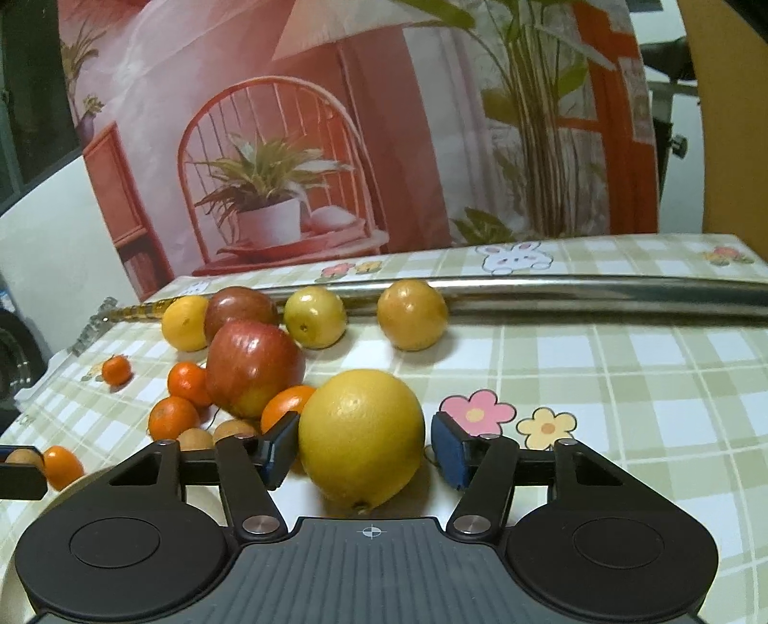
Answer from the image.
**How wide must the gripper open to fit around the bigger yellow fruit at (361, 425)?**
It measures about 4.9 centimetres.

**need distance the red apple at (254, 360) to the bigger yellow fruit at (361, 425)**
~9.7 centimetres

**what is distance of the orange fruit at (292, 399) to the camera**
The orange fruit at (292, 399) sits about 18.1 centimetres away.

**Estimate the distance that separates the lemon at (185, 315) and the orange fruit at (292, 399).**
roughly 18.4 centimetres

